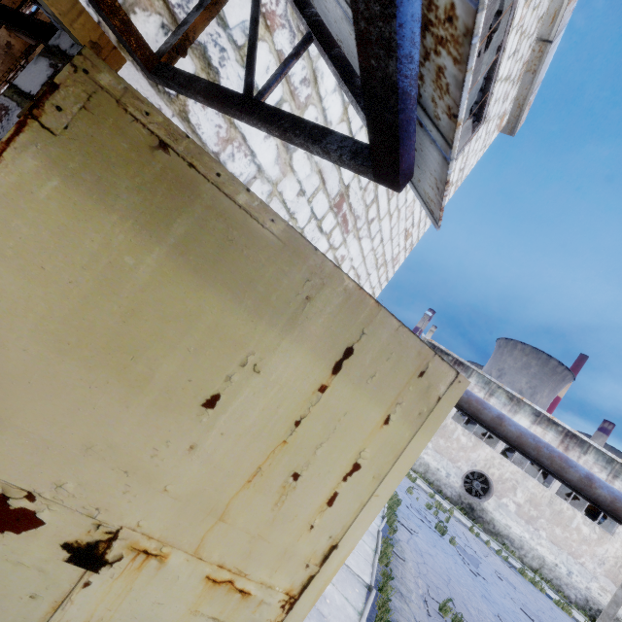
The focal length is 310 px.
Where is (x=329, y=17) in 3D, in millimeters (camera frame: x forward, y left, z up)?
(1183, -72, 1114)

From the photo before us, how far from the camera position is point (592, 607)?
67.2 ft

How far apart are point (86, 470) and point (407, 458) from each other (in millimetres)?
1830

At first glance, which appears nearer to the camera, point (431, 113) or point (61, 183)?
point (431, 113)

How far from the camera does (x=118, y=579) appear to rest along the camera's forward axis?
1.65 metres

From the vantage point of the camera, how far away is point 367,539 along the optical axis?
9.41 m

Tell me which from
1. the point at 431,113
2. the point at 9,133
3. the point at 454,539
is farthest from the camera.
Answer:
the point at 454,539

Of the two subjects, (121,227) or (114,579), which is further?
(114,579)

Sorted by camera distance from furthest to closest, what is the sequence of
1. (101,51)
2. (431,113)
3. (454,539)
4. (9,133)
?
1. (454,539)
2. (101,51)
3. (9,133)
4. (431,113)

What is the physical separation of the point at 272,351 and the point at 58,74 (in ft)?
5.05

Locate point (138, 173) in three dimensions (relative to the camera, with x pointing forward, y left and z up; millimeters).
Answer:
(1434, 795, 634)

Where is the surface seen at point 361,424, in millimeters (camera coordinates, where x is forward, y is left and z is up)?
(1925, -310, -701)

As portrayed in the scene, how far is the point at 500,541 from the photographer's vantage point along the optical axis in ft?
74.6

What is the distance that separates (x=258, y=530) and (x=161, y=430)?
844mm

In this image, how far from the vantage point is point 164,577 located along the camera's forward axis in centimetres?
171

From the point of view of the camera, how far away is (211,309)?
1.60 m

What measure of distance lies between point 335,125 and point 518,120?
23.7ft

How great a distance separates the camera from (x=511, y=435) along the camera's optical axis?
27.2 feet

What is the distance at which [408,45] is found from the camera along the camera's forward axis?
2.06 feet

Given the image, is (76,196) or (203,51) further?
(203,51)

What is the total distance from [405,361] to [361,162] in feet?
4.27

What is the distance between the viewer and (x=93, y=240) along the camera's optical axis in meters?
1.42

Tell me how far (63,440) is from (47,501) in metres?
0.32
